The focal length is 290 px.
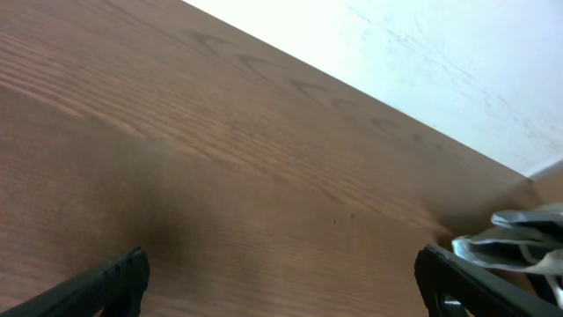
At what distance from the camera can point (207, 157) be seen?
1.135 feet

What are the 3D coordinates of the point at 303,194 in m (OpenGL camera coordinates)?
(0.027, -0.047, -0.389)

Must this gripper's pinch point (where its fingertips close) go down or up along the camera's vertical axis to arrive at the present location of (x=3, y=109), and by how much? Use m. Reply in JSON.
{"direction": "up", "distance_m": 0.080}

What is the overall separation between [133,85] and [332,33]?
0.399 metres

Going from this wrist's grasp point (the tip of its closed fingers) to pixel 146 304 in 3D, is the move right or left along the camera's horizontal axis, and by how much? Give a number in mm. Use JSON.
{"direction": "left", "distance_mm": 110}

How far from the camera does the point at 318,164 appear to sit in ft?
1.453

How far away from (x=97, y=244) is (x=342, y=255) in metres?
0.265

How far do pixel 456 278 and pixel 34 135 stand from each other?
0.340 meters

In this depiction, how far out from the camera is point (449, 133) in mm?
775

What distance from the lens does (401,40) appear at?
0.588 meters

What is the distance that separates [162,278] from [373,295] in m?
0.244

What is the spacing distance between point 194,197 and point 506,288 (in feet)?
0.933

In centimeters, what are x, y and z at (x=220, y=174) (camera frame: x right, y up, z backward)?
(-7.5, -1.9, -34.1)

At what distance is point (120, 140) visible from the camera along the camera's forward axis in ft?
0.997

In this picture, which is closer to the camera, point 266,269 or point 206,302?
point 206,302

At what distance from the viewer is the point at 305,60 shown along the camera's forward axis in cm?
62.2

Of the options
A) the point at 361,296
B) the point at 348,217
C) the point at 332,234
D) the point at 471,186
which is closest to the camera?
the point at 361,296

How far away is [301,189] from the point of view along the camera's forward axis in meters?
0.393

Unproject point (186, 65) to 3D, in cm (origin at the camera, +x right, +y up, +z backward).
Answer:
(-14.7, 14.1, -42.9)

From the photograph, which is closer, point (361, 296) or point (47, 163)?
point (47, 163)

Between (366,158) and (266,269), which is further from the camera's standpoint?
(366,158)

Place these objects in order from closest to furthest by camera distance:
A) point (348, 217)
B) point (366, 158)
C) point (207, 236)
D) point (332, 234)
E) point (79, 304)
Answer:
point (79, 304) → point (207, 236) → point (332, 234) → point (348, 217) → point (366, 158)

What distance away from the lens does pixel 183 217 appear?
288 millimetres

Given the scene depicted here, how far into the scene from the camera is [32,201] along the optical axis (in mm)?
233

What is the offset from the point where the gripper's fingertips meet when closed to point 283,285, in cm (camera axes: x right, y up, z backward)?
(0.1, -9.8, -20.1)

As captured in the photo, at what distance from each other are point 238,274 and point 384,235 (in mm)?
238

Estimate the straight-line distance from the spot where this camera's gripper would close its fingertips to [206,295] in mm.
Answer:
195
